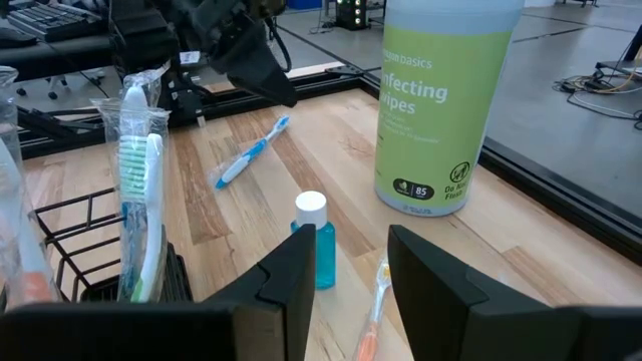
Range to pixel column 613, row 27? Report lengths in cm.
Looking through the camera, pixel column 613, row 27 is about 429.3cm away.
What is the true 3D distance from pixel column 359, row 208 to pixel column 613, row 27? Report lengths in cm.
distance from pixel column 359, row 208 to pixel column 613, row 27 is roughly 587.5cm
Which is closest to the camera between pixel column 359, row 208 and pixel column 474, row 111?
Between pixel column 474, row 111 and pixel column 359, row 208, the nearer to the camera turns out to be pixel column 474, row 111.
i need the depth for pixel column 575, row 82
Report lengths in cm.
The scene depth at pixel column 575, row 82 is 289.9cm.
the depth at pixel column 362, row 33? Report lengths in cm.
The range from the camera to pixel column 362, row 33 is 455.6cm.
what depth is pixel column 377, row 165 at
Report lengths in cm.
In camera coordinates, pixel column 377, row 165 has a depth of 35.9cm.
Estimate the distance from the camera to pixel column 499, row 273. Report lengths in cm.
In camera coordinates, pixel column 499, row 273 has a depth of 28.7cm.
